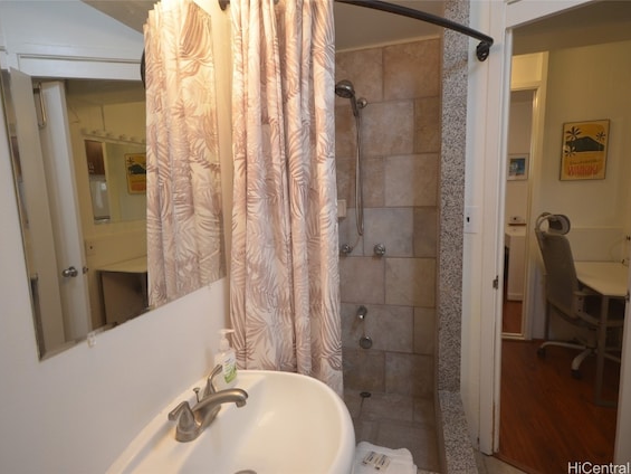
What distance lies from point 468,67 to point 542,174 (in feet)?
6.52

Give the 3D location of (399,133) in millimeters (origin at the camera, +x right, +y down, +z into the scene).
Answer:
(497, -619, 1847)

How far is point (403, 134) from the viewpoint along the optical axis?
1.84 meters

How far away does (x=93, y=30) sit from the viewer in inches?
25.7

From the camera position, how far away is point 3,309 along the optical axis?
46 cm

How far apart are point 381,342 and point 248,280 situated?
1.28 metres

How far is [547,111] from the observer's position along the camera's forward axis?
278 centimetres

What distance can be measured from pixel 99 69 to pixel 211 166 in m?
0.41

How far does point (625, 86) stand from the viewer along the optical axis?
8.44 ft

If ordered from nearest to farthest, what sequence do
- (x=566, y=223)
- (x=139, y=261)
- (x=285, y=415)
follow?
(x=139, y=261), (x=285, y=415), (x=566, y=223)

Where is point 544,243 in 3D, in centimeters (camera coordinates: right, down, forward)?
(177, 5, 245)

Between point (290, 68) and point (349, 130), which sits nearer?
point (290, 68)

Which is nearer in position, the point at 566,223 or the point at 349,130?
the point at 349,130

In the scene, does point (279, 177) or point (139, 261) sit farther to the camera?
point (279, 177)

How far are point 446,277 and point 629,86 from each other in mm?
2560

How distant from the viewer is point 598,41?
75.9 inches

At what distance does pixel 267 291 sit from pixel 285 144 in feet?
1.70

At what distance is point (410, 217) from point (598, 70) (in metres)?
2.28

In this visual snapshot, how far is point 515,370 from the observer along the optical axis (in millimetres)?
2453

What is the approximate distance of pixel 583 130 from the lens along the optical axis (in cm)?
271

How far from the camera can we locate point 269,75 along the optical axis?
1.01 meters

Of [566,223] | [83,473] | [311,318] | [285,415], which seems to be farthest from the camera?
[566,223]

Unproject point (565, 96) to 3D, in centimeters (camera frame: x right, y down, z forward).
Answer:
(216, -122, 274)
